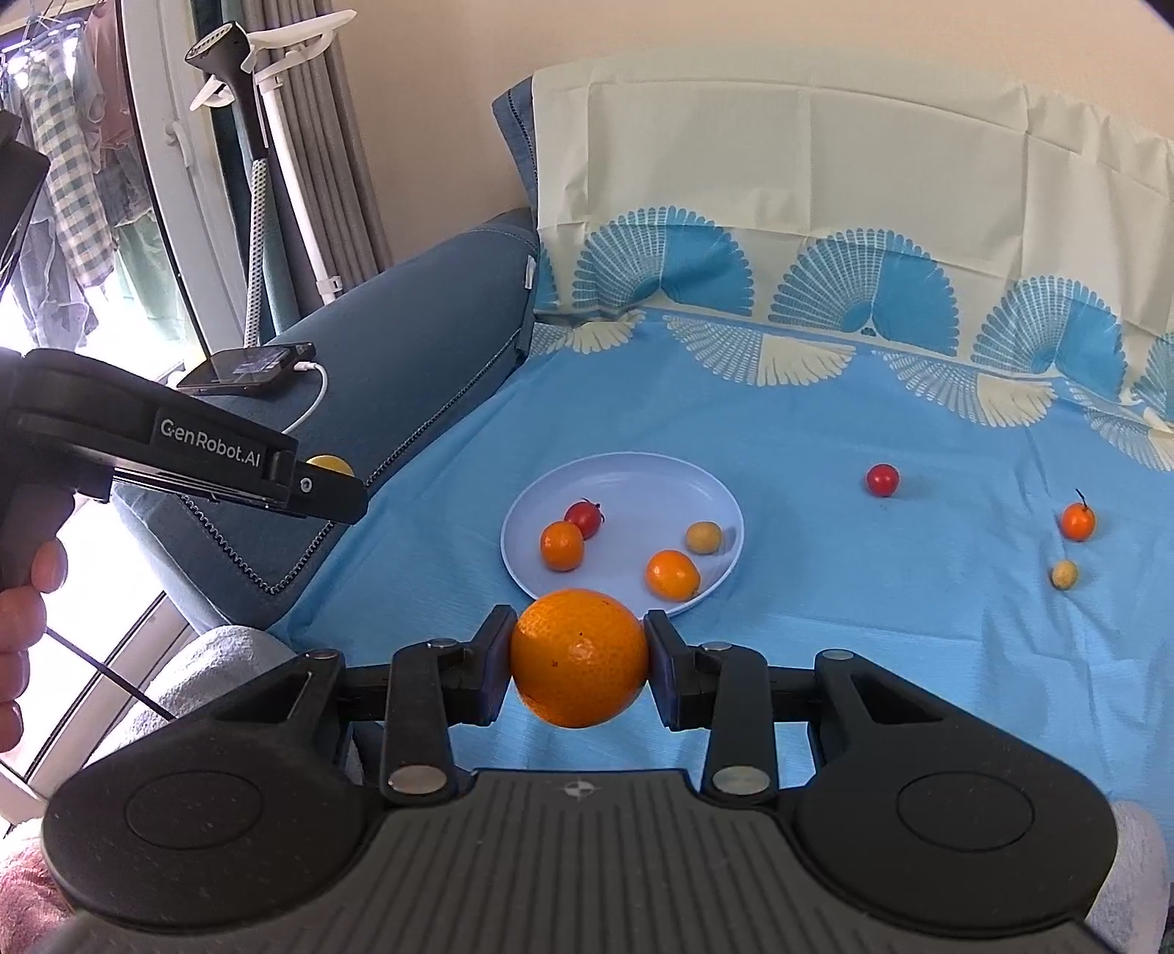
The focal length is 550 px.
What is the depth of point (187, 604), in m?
0.387
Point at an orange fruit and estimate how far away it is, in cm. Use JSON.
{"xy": [577, 643], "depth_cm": 11.5}
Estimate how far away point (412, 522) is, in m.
0.489
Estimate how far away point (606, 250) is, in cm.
71.5
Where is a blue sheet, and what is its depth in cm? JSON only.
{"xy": [931, 581], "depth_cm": 37.3}
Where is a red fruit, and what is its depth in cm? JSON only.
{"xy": [585, 514], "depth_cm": 45.4}
